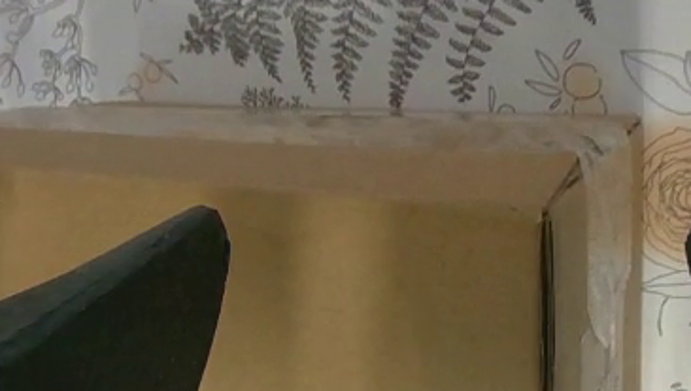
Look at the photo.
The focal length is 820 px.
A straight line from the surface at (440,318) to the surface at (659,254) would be 10.4 centimetres long.
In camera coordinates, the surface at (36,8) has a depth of 31.1 centimetres.
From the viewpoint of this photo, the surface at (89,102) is 30.8 centimetres away.
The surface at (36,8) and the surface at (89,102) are 4.1 centimetres apart.
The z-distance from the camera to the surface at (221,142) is 19.6 centimetres.
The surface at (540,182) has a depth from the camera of 14.7 centimetres.
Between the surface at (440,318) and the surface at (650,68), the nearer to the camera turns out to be the surface at (440,318).
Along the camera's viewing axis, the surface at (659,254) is 22.2 centimetres out.
